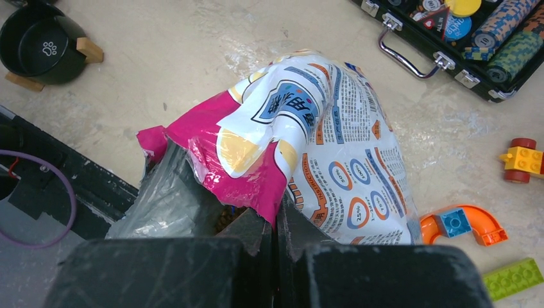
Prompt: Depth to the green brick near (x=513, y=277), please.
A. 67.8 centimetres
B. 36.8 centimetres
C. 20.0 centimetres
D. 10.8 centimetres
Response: B. 36.8 centimetres

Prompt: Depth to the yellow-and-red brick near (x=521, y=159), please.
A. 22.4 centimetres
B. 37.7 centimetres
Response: B. 37.7 centimetres

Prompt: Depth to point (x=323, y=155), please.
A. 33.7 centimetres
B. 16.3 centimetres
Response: B. 16.3 centimetres

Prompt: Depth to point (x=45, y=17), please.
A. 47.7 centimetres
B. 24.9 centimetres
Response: A. 47.7 centimetres

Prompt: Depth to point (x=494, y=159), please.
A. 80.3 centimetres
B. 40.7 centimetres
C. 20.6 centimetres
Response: B. 40.7 centimetres

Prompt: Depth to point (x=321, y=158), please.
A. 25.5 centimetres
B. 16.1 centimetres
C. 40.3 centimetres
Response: B. 16.1 centimetres

